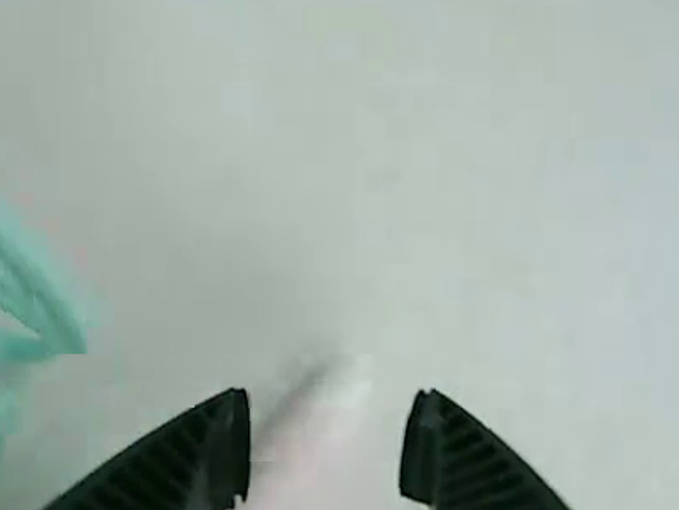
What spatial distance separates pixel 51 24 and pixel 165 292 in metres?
0.090

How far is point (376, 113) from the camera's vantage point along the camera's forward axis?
8.56 inches

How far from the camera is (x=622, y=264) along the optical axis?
207mm

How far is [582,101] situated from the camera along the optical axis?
221 mm

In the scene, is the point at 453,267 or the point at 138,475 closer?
the point at 138,475

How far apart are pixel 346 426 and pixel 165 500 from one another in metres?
0.091

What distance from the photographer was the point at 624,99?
0.222 meters

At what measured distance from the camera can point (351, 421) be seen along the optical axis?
0.190m

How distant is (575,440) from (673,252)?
0.190 feet

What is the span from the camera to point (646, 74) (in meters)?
0.224

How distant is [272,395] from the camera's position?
19.1 cm

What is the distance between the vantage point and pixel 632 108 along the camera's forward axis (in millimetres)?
221

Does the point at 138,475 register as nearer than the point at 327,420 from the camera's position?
Yes

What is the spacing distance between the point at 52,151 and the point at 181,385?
0.076 metres

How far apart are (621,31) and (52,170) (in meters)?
0.167

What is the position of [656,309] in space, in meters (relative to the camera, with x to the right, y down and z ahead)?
(0.083, 0.014, 0.203)

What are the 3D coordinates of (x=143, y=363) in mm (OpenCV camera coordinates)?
(-51, 28, 192)

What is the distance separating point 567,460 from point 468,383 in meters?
0.030

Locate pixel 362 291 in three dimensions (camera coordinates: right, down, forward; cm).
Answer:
(0.6, 1.0, 20.1)

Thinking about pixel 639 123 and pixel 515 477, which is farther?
pixel 639 123

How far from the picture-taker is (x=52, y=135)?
0.692ft
